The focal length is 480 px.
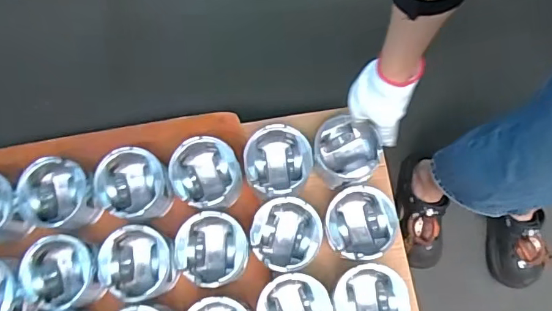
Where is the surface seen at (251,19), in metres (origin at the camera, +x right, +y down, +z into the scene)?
(-0.098, -0.539, 1.916)

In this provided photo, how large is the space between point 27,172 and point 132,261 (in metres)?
0.217

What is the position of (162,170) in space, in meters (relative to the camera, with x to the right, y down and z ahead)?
(-0.184, 0.024, 0.785)

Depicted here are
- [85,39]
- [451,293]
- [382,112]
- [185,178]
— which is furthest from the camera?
[85,39]

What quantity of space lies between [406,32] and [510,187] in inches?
13.99

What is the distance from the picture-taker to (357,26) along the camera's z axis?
1.996 m

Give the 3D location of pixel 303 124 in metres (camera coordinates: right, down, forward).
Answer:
(0.050, -0.056, 0.881)

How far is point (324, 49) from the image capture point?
2.042m

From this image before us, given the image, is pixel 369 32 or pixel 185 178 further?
pixel 369 32

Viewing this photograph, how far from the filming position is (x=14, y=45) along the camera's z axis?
1766mm

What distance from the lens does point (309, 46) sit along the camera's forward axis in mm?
2022

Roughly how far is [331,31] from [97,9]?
91.6cm

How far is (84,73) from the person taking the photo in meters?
1.919

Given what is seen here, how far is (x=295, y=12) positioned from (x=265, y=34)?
0.146 metres

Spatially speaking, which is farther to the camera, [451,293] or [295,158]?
[451,293]

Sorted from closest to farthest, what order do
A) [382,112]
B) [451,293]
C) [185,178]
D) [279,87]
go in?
1. [382,112]
2. [185,178]
3. [451,293]
4. [279,87]

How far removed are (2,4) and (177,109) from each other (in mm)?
744

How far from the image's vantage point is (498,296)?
3.571ft

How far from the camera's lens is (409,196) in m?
1.077

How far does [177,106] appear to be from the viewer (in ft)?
6.895

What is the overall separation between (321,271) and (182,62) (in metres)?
1.399

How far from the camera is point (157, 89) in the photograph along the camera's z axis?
6.704ft

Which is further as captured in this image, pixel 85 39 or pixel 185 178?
pixel 85 39
